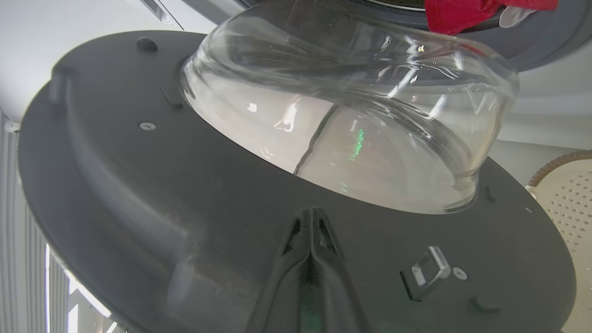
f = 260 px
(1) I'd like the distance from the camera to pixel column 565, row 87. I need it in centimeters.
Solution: 26.4 cm
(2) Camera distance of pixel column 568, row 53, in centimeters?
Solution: 20.7 cm
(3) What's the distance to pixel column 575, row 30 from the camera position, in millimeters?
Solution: 208 mm
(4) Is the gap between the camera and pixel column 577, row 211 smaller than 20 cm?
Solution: No
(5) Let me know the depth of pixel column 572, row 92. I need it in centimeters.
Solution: 26.4 cm
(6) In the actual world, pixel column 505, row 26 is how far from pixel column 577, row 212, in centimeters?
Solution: 28.1 cm
